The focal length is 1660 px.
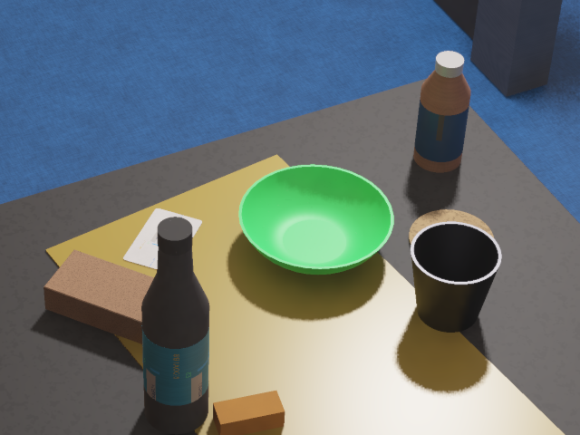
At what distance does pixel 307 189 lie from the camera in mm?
1769

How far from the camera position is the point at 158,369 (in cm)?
148.3

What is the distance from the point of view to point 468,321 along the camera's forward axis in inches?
64.64

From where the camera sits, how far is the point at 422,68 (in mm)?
3060

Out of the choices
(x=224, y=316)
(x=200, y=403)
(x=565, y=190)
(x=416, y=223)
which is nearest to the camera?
(x=200, y=403)

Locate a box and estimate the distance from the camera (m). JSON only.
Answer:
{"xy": [99, 294], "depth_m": 1.623}

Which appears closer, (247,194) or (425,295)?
(425,295)

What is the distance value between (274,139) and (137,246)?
0.764 ft

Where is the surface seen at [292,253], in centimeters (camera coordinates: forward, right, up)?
(171.8, 0.2, -3.7)

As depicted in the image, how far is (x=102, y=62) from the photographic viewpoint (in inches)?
119.52

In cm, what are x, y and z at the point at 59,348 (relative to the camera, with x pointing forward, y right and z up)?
(161.4, -22.4, -12.7)

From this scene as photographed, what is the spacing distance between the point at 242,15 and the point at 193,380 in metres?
1.748

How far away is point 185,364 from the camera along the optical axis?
147.6 cm

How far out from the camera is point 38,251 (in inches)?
67.47

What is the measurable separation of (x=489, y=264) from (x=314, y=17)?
5.222 feet

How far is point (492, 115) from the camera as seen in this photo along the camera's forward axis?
2965 mm

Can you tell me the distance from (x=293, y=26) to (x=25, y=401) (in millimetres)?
1685

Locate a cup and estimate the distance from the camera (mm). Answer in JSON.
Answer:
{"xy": [453, 263], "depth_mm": 1673}

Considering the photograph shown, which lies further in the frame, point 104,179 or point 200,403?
point 104,179
